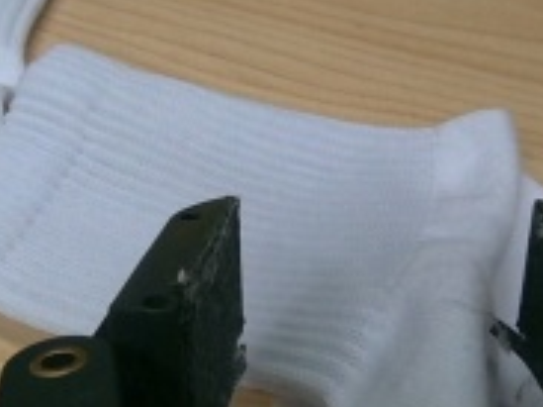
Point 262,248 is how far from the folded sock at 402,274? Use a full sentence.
The distance of the folded sock at 402,274 from point 262,248 is about 3.3 cm.
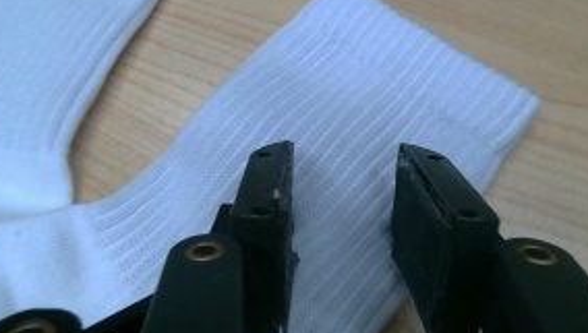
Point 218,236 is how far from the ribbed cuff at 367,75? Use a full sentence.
The distance of the ribbed cuff at 367,75 from point 218,236 is about 6.6 cm.
